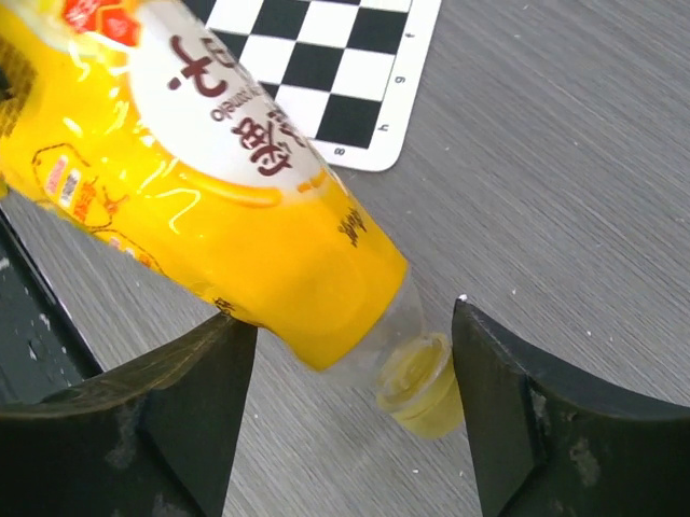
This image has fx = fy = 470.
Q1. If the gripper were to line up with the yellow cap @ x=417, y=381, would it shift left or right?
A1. Going by the photo, right.

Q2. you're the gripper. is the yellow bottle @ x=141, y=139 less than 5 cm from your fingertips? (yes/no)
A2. no

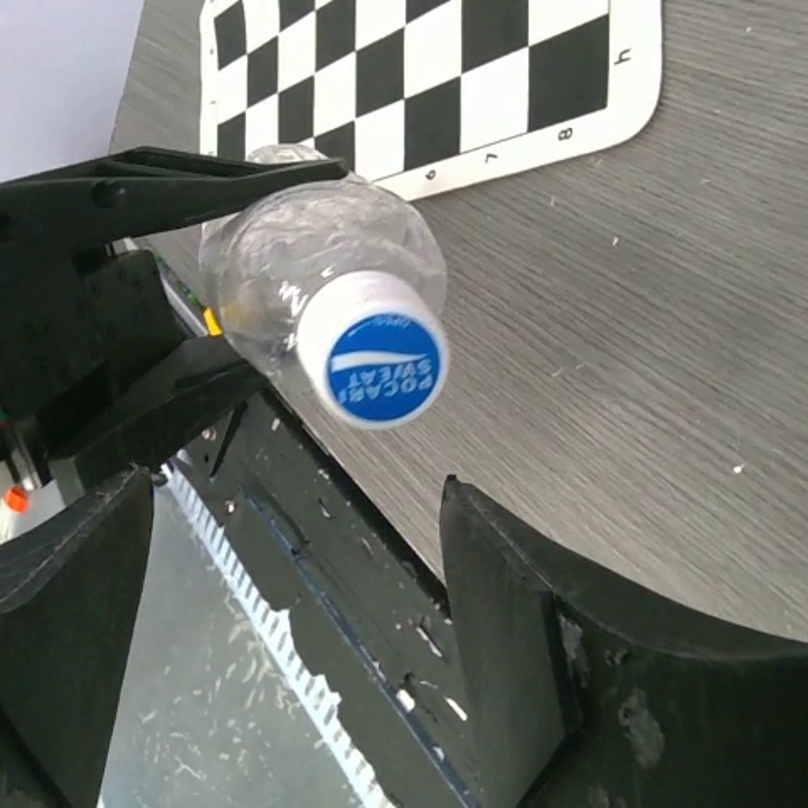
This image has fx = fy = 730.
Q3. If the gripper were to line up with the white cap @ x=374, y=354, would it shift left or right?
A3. Going by the photo, right.

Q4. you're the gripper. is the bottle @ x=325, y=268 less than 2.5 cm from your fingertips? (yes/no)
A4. no

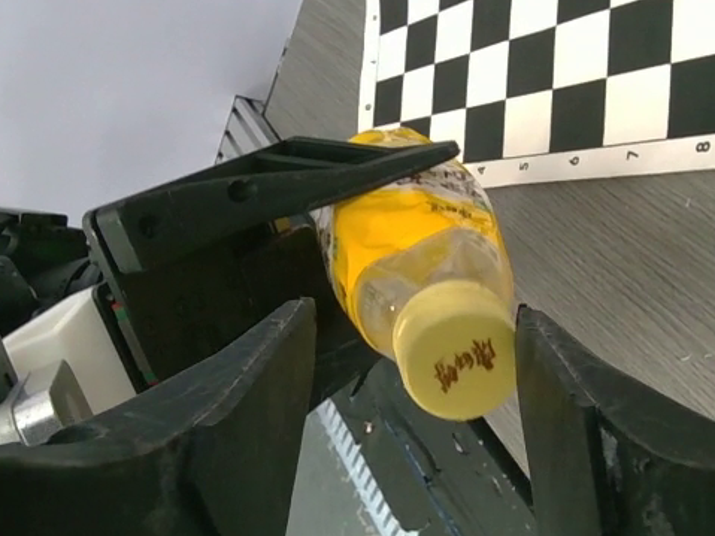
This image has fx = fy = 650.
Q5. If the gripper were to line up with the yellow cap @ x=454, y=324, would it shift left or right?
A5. Going by the photo, right.

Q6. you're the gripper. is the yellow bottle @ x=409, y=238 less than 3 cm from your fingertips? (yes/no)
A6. no

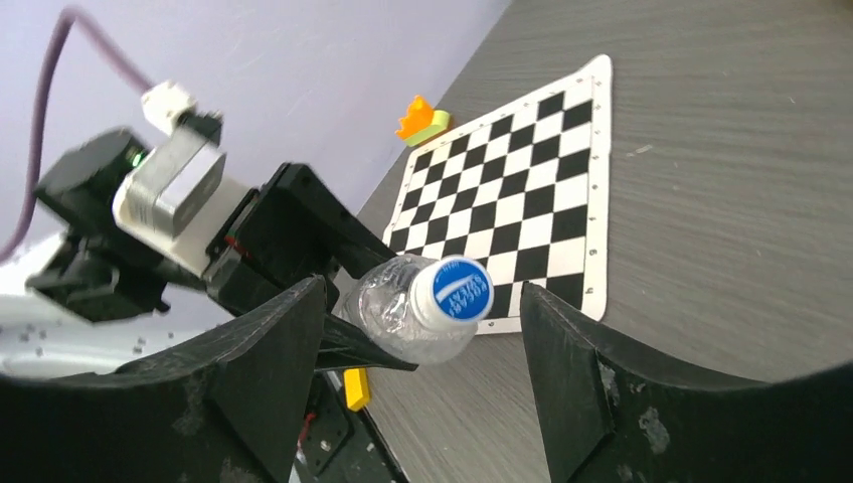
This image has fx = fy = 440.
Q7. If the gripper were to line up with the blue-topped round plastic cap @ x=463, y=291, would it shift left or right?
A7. Going by the photo, right.

